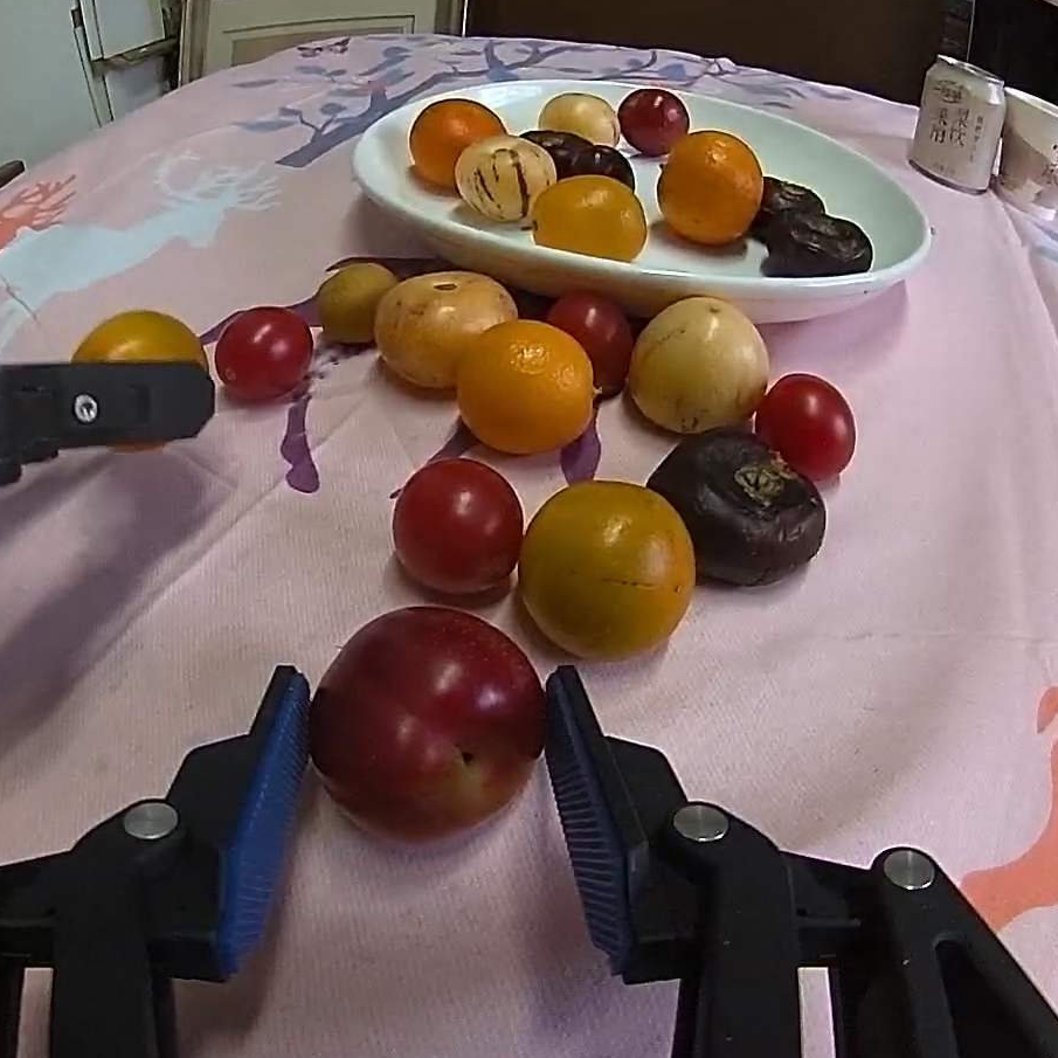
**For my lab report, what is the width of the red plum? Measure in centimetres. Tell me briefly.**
That'd be about 3.9 centimetres.

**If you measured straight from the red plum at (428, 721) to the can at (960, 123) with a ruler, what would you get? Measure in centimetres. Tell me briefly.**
My estimate is 52.0 centimetres.

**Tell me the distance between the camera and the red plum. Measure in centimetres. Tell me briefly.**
Its depth is about 10.7 centimetres.

